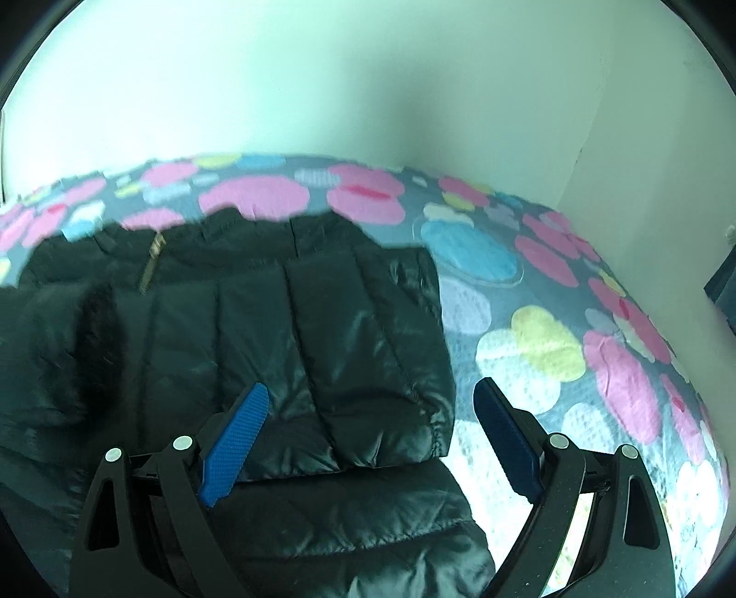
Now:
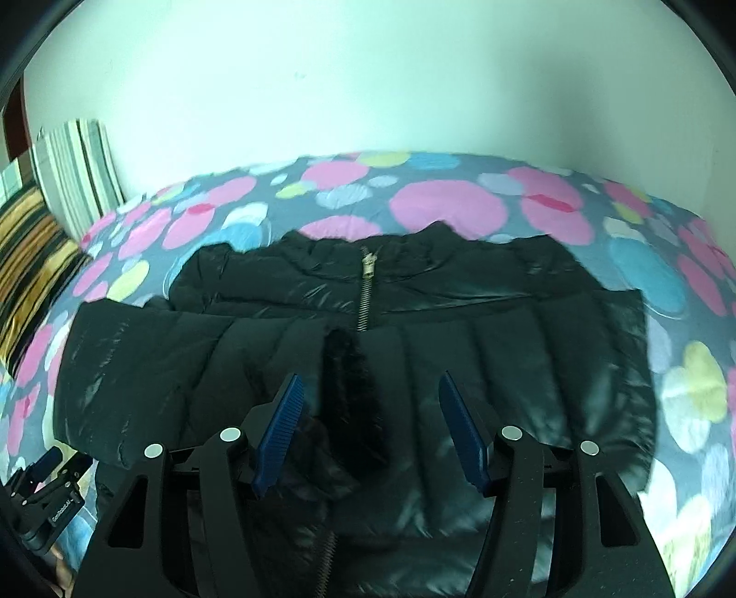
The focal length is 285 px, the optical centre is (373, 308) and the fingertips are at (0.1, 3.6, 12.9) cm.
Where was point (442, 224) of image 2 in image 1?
[231, 209]
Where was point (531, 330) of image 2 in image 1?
[276, 284]
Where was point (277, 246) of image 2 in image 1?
[95, 235]
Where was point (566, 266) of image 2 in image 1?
[343, 234]
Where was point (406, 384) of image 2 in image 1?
[146, 334]
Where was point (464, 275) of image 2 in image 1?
[232, 248]
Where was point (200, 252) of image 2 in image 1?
[41, 244]
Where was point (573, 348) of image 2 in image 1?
[318, 298]
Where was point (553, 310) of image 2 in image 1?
[302, 265]
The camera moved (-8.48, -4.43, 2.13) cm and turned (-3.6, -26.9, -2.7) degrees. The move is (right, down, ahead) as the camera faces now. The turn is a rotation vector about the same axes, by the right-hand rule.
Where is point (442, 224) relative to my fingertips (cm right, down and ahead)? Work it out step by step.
Same point in image 1: (231, 209)
Lens distortion: too large to triangulate
Estimated depth: about 26.2 cm
Right of the camera: about 6.7 cm
Down from the camera: about -8.2 cm
Offset = (right, down, depth) - fingertips = (6.7, -8.2, 26.2) - (0.1, 3.6, 12.9) = (6.6, -11.8, 13.3) cm
Between the fingers? no
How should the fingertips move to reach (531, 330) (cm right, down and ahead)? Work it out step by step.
Same point in image 1: (276, 284)
Lens distortion: too large to triangulate
Estimated depth: about 18.1 cm
Right of the camera: about 11.4 cm
Down from the camera: about 1.6 cm
Offset = (right, down, depth) - fingertips = (11.4, 1.6, 18.1) - (0.1, 3.6, 12.9) = (11.3, -2.0, 5.2) cm
Between the fingers? no
